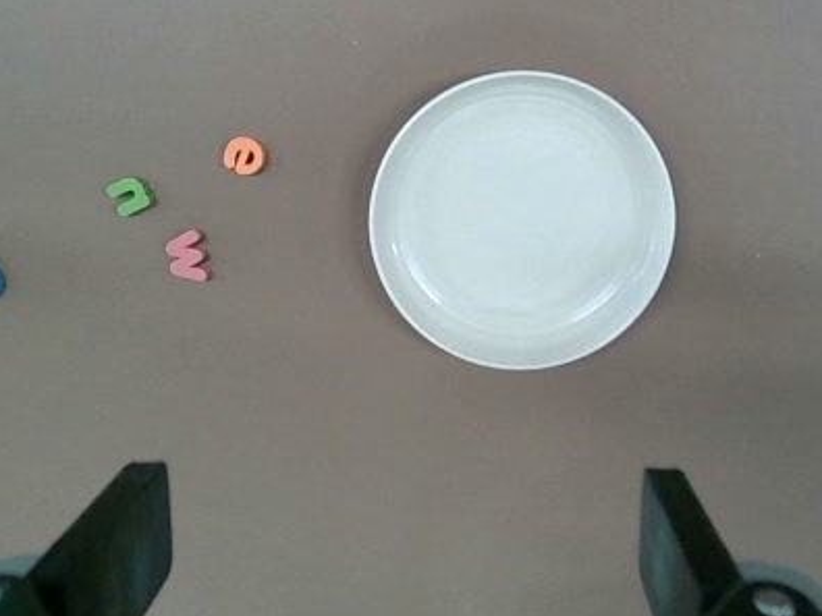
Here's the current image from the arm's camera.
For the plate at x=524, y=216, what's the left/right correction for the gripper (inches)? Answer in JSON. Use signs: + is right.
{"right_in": 2.1}

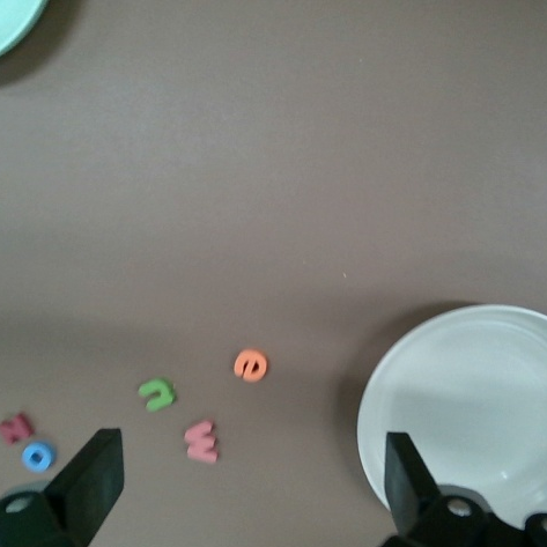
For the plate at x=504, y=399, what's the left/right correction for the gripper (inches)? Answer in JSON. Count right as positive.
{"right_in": 7.4}

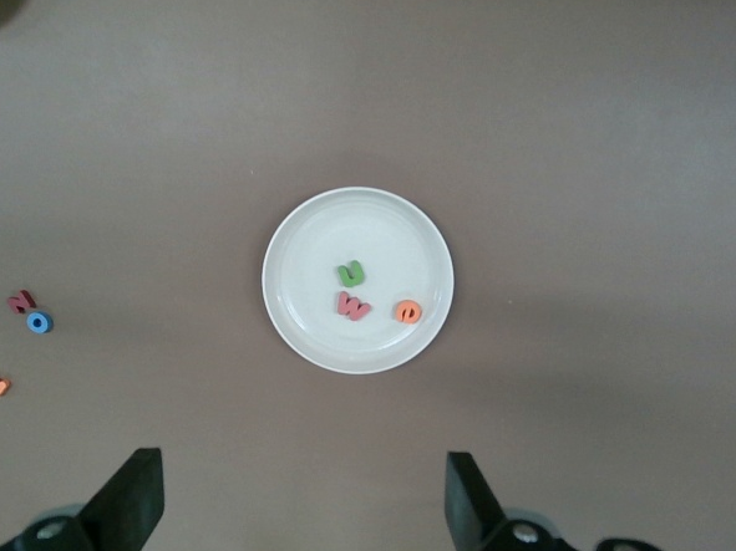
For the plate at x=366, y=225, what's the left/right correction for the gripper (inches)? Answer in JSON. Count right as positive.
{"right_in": 1.6}

